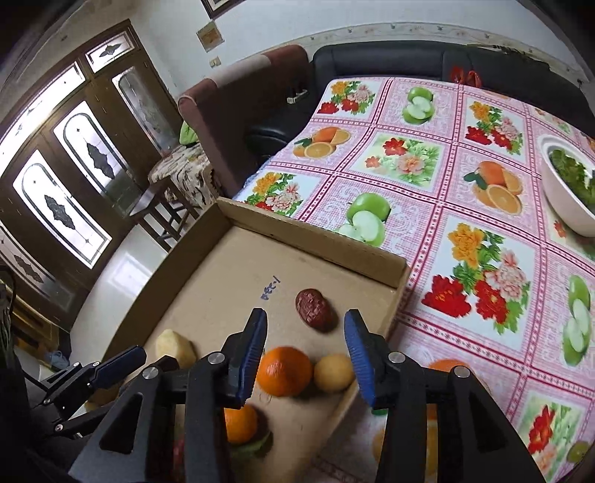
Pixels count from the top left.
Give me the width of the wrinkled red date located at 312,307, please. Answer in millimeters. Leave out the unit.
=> 22
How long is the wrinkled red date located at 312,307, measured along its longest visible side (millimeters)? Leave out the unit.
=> 36
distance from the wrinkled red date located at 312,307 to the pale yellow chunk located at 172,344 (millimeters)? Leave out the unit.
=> 120
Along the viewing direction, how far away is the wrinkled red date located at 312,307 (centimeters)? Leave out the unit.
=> 15.7
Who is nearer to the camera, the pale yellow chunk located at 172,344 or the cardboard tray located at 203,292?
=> pale yellow chunk
